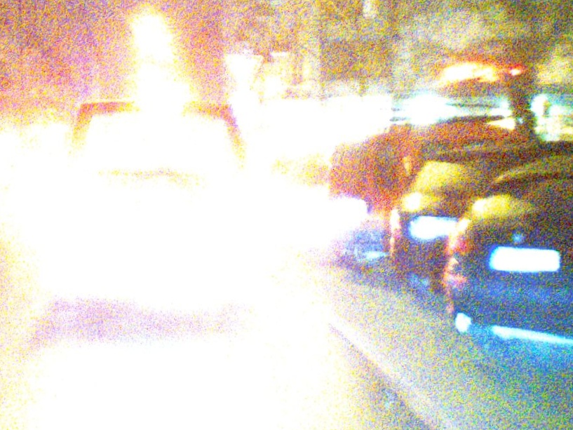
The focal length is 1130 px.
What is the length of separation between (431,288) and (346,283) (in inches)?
210

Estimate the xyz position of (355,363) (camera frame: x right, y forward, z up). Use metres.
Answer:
(0.50, 8.42, -1.03)

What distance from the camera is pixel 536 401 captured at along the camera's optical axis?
7.26m

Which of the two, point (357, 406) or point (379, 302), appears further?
point (379, 302)

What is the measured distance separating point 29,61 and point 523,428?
7119 cm

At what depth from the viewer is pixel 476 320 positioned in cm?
825

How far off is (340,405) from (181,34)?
64.6 feet

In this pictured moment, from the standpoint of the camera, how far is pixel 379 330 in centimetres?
996

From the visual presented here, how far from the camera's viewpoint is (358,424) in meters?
6.79

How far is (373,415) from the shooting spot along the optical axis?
708cm

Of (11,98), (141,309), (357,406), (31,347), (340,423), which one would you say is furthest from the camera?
(11,98)

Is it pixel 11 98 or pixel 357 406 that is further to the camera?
pixel 11 98

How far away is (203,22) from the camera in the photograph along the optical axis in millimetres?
26314

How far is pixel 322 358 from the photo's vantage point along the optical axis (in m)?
8.80

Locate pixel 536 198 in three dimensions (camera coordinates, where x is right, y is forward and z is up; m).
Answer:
(1.68, 7.88, 0.11)

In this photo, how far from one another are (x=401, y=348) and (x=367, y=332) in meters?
0.99

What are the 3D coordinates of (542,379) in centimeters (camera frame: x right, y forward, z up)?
(170, 782, -104)

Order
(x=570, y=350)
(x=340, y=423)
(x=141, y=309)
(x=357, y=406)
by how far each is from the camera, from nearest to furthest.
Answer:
1. (x=340, y=423)
2. (x=357, y=406)
3. (x=570, y=350)
4. (x=141, y=309)

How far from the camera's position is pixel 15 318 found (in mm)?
10344

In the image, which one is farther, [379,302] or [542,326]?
[379,302]

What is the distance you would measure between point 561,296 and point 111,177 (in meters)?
3.96

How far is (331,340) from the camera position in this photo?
31.5ft

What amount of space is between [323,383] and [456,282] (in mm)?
1317
